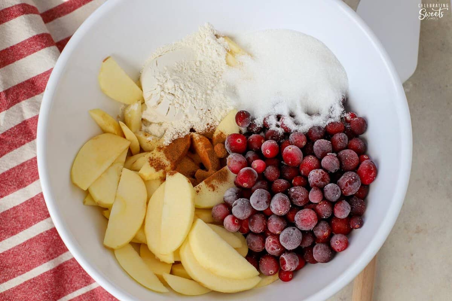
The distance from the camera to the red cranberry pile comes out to 19 inches.
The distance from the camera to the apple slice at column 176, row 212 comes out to 19 inches.
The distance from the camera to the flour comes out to 21 inches.
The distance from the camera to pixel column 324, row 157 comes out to 20 inches.
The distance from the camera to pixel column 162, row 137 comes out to 21 inches.
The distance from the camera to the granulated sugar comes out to 21 inches.
